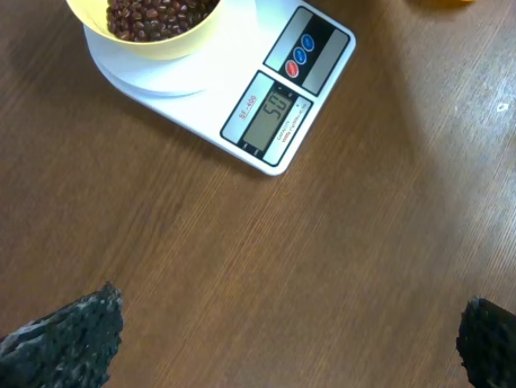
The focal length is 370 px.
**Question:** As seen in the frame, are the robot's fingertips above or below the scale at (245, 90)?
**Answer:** below

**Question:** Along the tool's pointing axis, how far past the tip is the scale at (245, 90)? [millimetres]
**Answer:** 244mm

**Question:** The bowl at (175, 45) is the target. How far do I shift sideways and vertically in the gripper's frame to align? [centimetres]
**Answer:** 8.7cm left and 4.7cm up

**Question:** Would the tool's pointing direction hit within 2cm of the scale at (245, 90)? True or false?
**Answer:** false

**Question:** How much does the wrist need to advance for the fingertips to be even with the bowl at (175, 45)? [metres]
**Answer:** 0.208m

